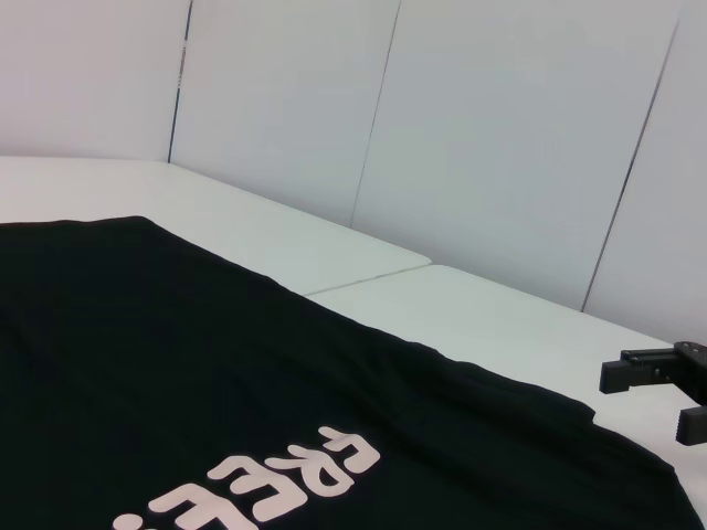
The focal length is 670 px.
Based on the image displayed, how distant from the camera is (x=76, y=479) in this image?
0.345 metres

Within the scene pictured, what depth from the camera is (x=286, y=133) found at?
3.715 ft

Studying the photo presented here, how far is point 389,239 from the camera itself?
1.072 meters

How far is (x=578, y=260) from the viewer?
928mm

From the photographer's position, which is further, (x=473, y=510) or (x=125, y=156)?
(x=125, y=156)

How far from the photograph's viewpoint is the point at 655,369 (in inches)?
19.17

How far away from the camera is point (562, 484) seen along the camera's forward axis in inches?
17.38

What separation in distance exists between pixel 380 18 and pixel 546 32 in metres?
0.250

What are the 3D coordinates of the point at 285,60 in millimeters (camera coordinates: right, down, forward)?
(-99, -344, 1107)

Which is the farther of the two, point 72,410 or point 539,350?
point 539,350

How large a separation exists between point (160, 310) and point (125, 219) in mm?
275

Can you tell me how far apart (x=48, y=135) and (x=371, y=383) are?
79.6 centimetres

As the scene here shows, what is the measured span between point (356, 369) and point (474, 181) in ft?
1.716

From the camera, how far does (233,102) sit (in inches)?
45.94

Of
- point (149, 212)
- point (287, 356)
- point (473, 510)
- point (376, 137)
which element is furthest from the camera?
point (376, 137)

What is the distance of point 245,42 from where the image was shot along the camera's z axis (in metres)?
1.134

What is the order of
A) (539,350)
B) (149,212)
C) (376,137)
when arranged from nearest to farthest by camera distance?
(539,350)
(149,212)
(376,137)

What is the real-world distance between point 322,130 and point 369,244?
0.229 m

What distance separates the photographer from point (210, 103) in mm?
1187

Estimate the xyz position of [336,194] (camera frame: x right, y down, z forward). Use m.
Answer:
(-0.016, -0.124, 1.109)

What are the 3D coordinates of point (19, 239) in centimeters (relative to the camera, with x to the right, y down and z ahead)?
(-31.8, -3.0, 66.2)

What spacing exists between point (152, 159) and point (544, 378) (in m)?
0.856

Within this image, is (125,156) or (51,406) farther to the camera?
(125,156)
